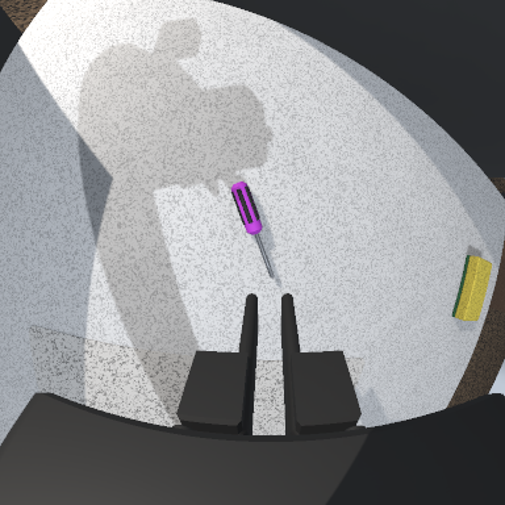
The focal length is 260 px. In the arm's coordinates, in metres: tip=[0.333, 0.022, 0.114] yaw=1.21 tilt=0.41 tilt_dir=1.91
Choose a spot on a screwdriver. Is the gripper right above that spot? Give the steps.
Screwdriver: at (250, 217)
Going straight down, the gripper lands at: (229, 267)
Offset right in the picture ≈ 0.015 m
Offset up in the picture ≈ 0.040 m
Picture right, in the arm's axes = (cos(yaw), sin(yaw)) = (cos(1.21), sin(1.21)) = (0.353, 0.936)
Picture up, in the arm's axes = (-sin(yaw), cos(yaw)) = (-0.936, 0.353)
Move = offset right * picture right + offset up * picture up = 0.015 * (0.353, 0.936) + 0.040 * (-0.936, 0.353) = (-0.032, 0.028) m
New position = tip + move = (0.333, 0.022) + (-0.032, 0.028) = (0.301, 0.050) m
Length of the move = sqrt((-0.032)^2 + 0.028^2) = 0.043 m
Lined up (within 0.02 m)? 0.043 >= 0.02, so no
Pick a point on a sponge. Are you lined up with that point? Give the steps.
Sponge: at (472, 288)
Going straight down, the gripper lands at: (229, 267)
Offset right in the picture ≈ 0.349 m
Offset up in the picture ≈ -0.055 m
Picture right, in the arm's axes = (cos(yaw), sin(yaw)) = (cos(1.21), sin(1.21)) = (0.353, 0.936)
Picture up, in the arm's axes = (-sin(yaw), cos(yaw)) = (-0.936, 0.353)
Move = offset right * picture right + offset up * picture up = 0.349 * (0.353, 0.936) + (-0.055) * (-0.936, 0.353) = (0.175, 0.307) m
New position = tip + move = (0.333, 0.022) + (0.175, 0.307) = (0.508, 0.329) m
Length of the move = sqrt(0.175^2 + 0.307^2) = 0.353 m
Lined up (within 0.02 m)? 0.353 >= 0.02, so no
